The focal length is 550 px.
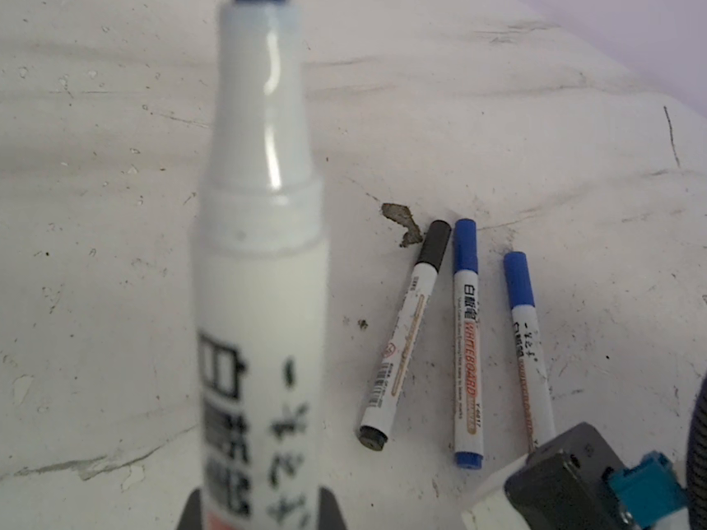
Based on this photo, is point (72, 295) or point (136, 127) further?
point (136, 127)

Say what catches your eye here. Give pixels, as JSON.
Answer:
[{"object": "uncapped pen", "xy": [259, 278]}]

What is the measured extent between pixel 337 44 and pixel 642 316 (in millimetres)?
291

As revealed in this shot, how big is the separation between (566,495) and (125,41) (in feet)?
0.906

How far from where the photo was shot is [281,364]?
0.056 m

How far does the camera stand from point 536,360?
0.356 m

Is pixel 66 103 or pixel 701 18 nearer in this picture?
pixel 66 103

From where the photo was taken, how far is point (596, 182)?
0.486 meters

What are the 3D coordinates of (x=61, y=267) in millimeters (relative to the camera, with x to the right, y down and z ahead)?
(-129, 1, 229)

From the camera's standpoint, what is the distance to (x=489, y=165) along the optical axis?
0.417 meters

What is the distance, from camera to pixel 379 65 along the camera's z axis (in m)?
0.390

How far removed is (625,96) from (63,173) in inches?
20.36

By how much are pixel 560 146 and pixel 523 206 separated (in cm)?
8.7

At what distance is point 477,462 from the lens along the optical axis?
309mm

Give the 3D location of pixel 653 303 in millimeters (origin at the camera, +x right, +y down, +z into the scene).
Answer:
(221, 24, 468)

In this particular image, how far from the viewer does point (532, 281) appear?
40.1 cm

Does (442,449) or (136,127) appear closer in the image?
(136,127)

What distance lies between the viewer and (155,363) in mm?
240
